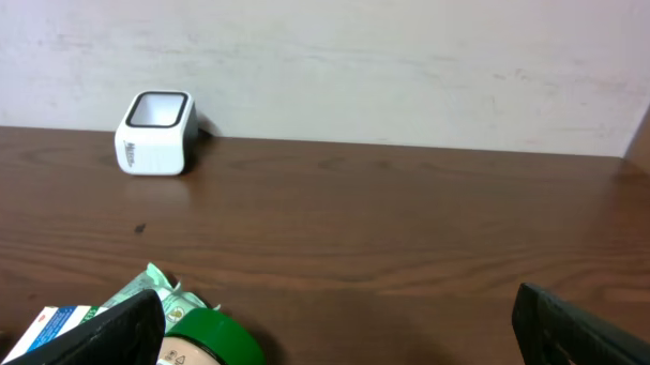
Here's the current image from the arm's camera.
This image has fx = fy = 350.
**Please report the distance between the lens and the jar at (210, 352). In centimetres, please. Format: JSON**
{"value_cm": 19.5}

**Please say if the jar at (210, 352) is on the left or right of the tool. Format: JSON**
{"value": "left"}

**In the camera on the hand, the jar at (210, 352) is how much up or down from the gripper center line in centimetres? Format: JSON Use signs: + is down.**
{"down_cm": 9.3}

